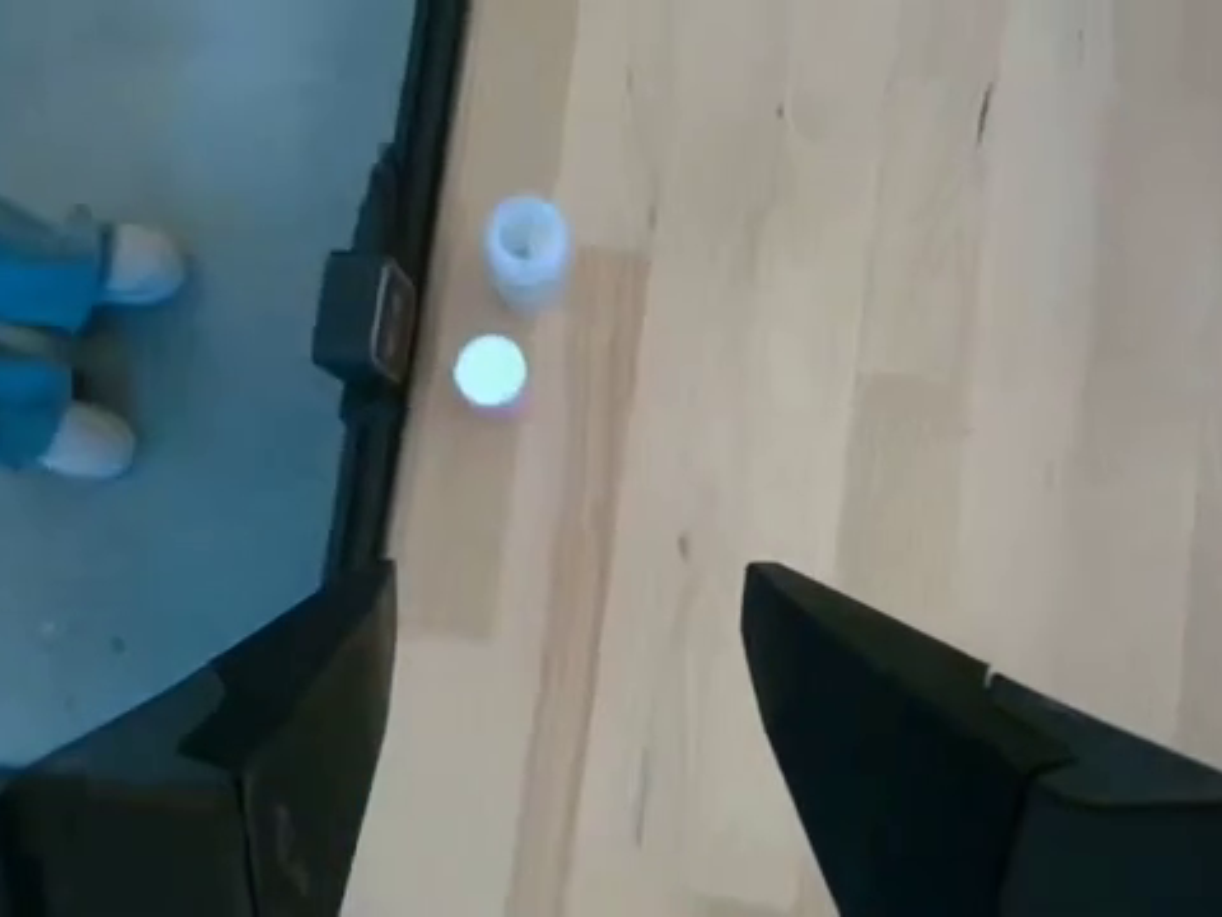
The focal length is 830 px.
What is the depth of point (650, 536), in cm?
35.5
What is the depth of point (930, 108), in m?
0.364
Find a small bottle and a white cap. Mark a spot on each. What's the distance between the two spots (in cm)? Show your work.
Small bottle: at (530, 233), depth ≈ 31.2 cm
White cap: at (490, 368), depth ≈ 30.5 cm
Gap in the image plane ≈ 5.4 cm
Depth gap = 31.2 − 30.5 = 0.7 cm
Straight-line distance = √(gap in the image plane² + depth gap²) = √(5.4² + 0.7²) = 5.4 cm
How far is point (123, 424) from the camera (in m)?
1.183
